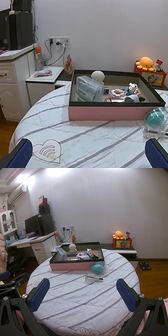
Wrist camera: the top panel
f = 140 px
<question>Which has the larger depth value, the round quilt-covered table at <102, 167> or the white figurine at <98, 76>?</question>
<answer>The white figurine.</answer>
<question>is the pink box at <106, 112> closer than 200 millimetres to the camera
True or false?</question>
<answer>False</answer>
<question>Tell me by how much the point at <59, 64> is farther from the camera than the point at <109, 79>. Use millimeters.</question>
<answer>The point at <59, 64> is 998 millimetres farther back.</answer>
